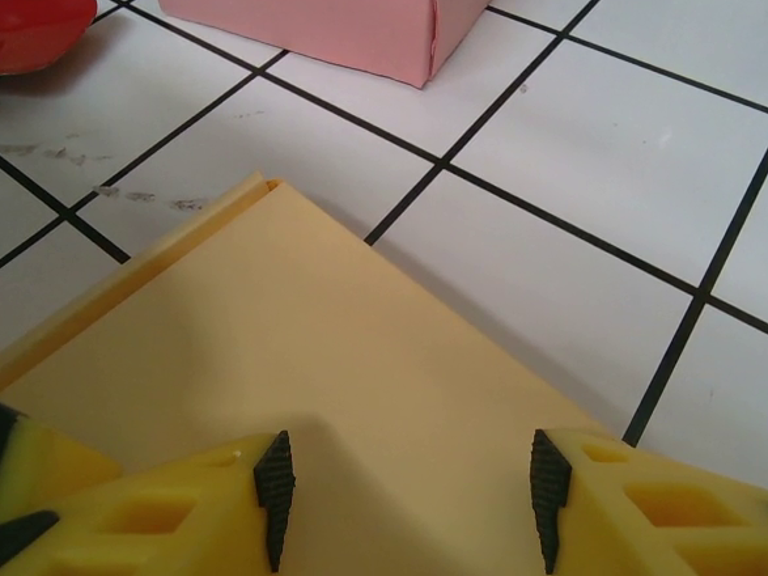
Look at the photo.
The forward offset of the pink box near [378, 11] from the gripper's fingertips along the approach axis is 6 inches.
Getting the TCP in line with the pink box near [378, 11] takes 0 inches to the left and 3 inches up.
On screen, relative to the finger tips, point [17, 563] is lower.
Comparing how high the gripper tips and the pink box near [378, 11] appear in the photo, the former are lower.
